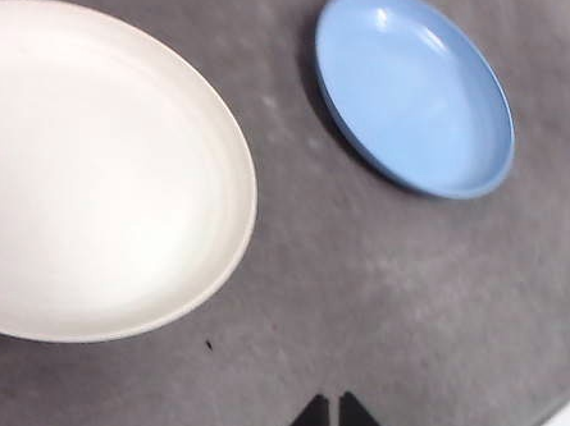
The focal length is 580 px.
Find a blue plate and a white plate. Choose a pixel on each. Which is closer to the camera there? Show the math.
Blue plate: at (411, 92), depth: about 50.3 cm
White plate: at (87, 188), depth: about 32.5 cm
Compare the depths: 32.5 < 50.3
Closer: white plate
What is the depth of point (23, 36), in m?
0.329
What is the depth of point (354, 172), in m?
0.439
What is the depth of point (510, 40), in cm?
63.4
